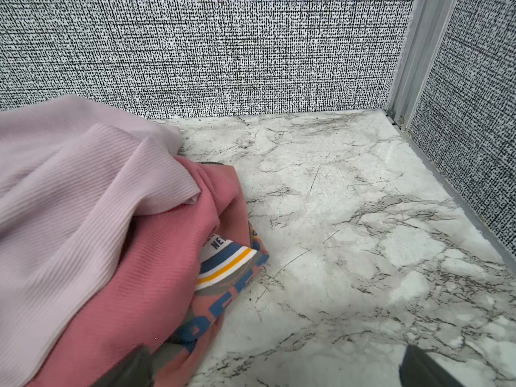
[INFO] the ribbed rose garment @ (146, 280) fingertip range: 7.2 cm.
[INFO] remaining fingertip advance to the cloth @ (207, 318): 4.9 cm.
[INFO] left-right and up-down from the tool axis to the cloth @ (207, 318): Left by 4.1 cm, down by 3.1 cm.
